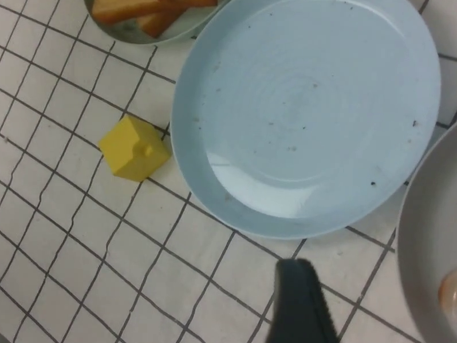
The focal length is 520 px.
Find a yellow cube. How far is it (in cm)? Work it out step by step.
Pixel: (136, 153)
Endpoints: (113, 128), (152, 172)
Span in pixels = sqrt((152 - 113)**2 + (172 - 128)**2) = 59 px
Real span ~ 4.6 cm
Distance from the camera = focal length * real span / span in pixels = 520 * 4.6 / 59 = 40.5 cm
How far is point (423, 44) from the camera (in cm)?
31.3
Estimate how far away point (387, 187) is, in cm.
31.6
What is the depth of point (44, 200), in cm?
47.7
